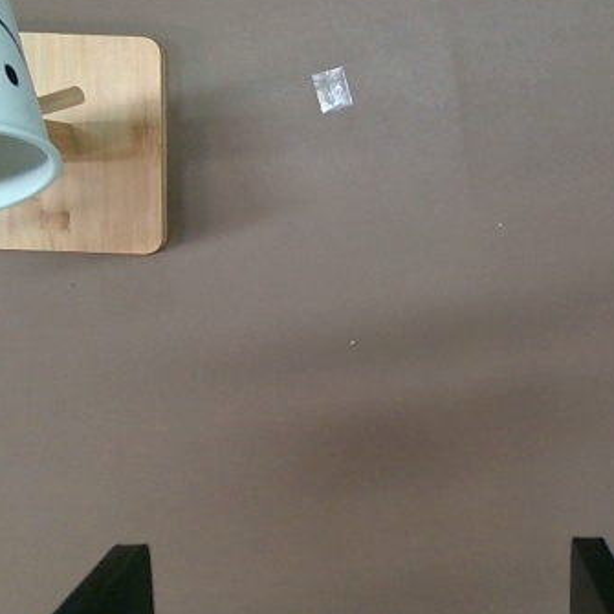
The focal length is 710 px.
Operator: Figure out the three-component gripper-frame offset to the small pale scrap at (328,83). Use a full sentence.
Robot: In gripper coordinates, the offset from the fingertips to the small pale scrap at (328,83) is 5.2 cm left, 18.3 cm up and 38.5 cm forward.
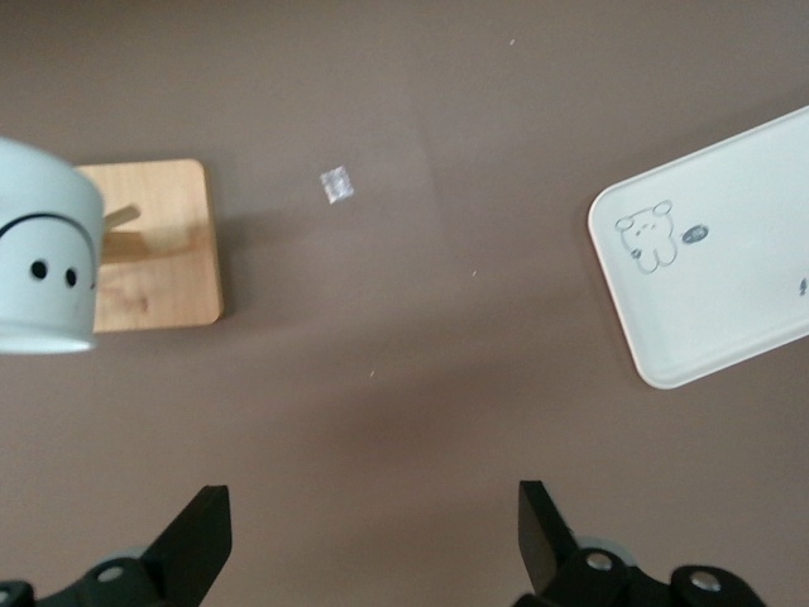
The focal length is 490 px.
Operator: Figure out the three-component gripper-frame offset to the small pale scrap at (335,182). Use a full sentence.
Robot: In gripper coordinates, the offset from the fingertips to the small pale scrap at (335,182) is 6.2 cm left, 15.8 cm up and 33.2 cm forward.
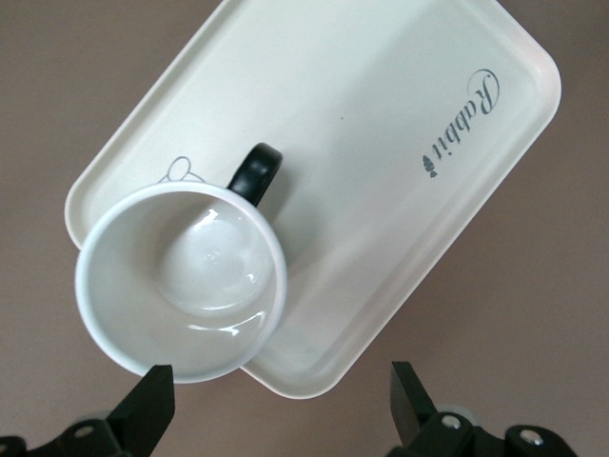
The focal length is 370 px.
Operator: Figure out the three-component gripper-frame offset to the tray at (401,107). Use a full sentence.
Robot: In gripper coordinates, the offset from the fingertips to the tray at (401,107) is 7.7 cm right, 14.3 cm up and 11.1 cm forward.
